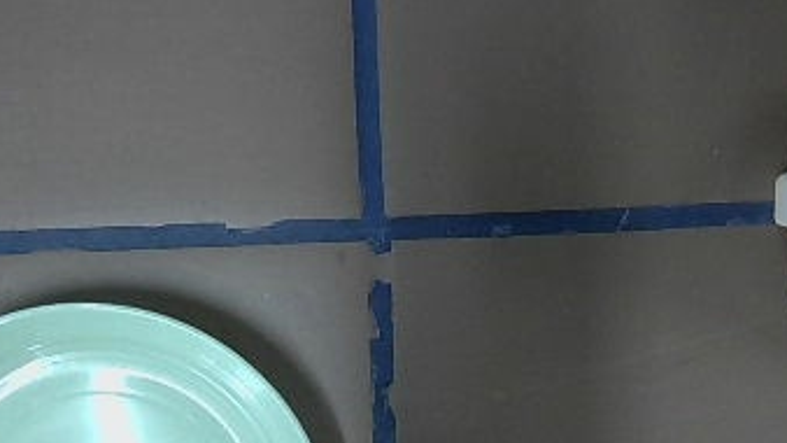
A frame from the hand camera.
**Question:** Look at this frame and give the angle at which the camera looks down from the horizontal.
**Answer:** around 86°

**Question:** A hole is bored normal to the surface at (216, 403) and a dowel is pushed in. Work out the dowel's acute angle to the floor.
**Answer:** around 81°

